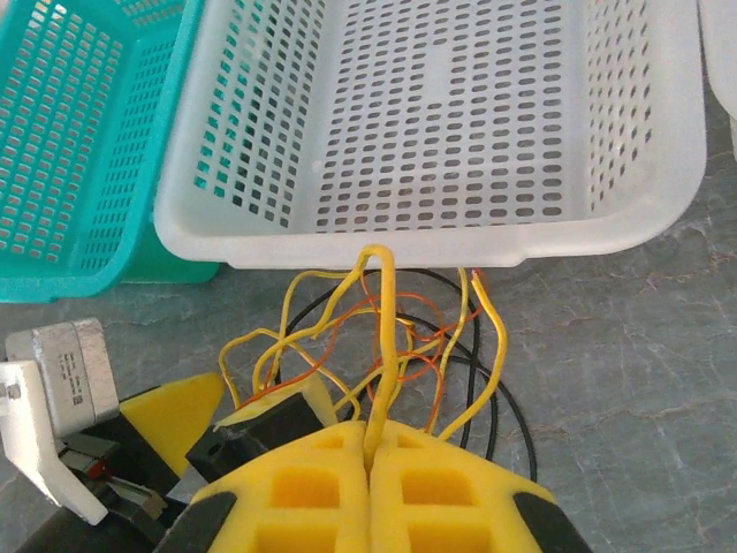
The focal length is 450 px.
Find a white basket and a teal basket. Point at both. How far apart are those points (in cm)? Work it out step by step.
White basket: at (489, 133), depth ≈ 30.0 cm
Teal basket: at (93, 69), depth ≈ 46.4 cm
Offset across the image ≈ 38.7 cm
Depth offset = 46.4 - 30.0 = 16.4 cm
Distance = sqrt(offset across the image^2 + depth offset^2) = sqrt(38.7^2 + 16.4^2) = 42.0 cm
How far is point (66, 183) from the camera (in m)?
0.437
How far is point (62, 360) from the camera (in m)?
0.171
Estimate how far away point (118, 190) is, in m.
0.437
